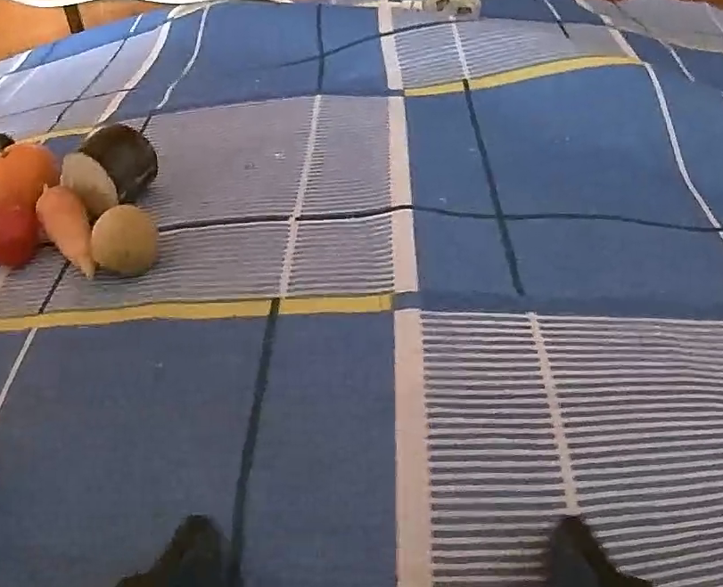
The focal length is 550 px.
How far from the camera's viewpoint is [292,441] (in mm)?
134

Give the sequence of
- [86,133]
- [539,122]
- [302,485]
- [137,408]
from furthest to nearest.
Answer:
[86,133]
[539,122]
[137,408]
[302,485]

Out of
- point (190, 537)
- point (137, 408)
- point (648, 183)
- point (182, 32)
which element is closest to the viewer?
point (190, 537)

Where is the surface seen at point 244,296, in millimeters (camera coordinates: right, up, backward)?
(-38, 0, -176)

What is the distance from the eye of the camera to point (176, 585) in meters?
0.082

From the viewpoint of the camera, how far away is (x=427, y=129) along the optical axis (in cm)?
24.5

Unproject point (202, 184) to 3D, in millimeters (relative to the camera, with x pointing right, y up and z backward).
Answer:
(-68, 48, -227)

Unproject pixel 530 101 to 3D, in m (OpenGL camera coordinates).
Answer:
(0.081, 0.097, -0.251)

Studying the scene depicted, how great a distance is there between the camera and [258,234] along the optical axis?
0.197 meters

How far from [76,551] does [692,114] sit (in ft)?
0.962

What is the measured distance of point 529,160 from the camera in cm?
22.4

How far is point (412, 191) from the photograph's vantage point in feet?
0.690

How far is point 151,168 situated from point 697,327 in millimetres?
219

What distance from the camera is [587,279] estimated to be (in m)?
0.172

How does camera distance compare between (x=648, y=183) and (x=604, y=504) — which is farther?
(x=648, y=183)

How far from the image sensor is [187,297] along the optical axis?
0.177 meters

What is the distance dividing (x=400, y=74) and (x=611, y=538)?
251 millimetres

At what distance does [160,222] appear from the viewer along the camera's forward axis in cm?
21.1

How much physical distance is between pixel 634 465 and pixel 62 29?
1.927ft

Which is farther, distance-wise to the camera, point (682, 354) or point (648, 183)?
point (648, 183)

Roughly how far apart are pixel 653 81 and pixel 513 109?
0.073m

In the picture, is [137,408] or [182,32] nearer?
[137,408]

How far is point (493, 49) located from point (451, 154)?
0.087 meters
